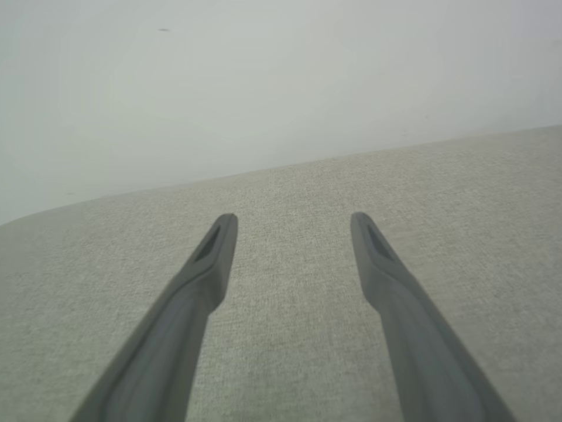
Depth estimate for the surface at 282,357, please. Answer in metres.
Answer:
0.144 metres
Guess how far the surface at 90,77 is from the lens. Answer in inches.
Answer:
17.9 inches
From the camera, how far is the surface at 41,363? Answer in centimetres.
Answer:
16.8 centimetres
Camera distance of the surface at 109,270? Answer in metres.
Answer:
0.228 metres
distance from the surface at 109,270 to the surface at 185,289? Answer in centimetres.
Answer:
18.7 centimetres
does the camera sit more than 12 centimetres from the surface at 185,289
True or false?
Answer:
false
